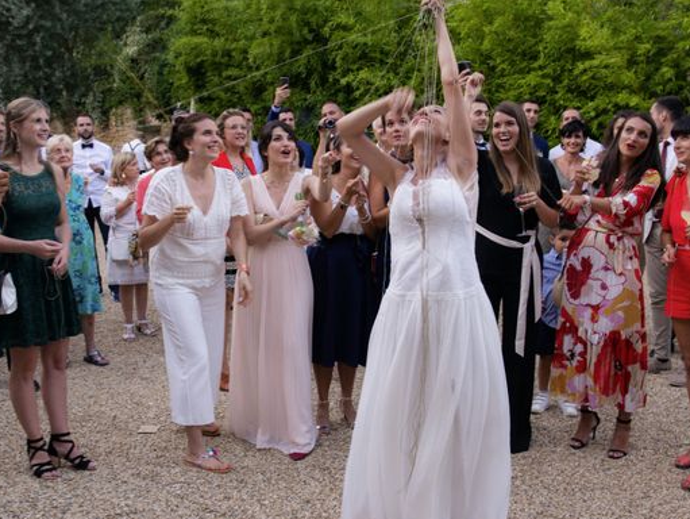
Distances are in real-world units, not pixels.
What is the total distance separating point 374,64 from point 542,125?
265cm

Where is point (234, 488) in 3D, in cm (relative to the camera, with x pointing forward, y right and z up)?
(500, -61, -126)

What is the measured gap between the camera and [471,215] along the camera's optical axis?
4.04m

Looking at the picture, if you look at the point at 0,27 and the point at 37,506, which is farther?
the point at 0,27

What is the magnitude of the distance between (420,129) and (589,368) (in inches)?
90.9

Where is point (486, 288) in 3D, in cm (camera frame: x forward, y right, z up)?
(550, 86, -18)

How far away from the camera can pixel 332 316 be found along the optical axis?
587cm

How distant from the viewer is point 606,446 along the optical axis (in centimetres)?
566

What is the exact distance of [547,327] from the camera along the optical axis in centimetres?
671

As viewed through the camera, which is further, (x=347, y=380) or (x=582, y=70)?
(x=582, y=70)

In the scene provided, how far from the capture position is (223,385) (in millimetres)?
7105

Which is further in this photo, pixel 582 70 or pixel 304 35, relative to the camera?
pixel 304 35

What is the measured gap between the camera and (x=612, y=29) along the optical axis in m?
11.4

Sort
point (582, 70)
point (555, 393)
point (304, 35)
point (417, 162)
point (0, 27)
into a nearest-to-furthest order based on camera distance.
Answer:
point (417, 162), point (555, 393), point (582, 70), point (304, 35), point (0, 27)

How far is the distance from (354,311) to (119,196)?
12.6 ft

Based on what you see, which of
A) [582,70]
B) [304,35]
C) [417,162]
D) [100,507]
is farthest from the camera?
[304,35]

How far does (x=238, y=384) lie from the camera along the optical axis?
5.91 meters

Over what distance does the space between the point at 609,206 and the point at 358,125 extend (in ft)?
7.04

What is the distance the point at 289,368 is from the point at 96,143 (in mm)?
6288

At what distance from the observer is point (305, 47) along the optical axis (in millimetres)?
14056

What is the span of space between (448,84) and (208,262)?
214cm

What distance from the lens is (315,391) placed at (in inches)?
269

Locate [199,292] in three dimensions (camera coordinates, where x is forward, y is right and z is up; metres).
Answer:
(5.36, -0.86, -0.19)
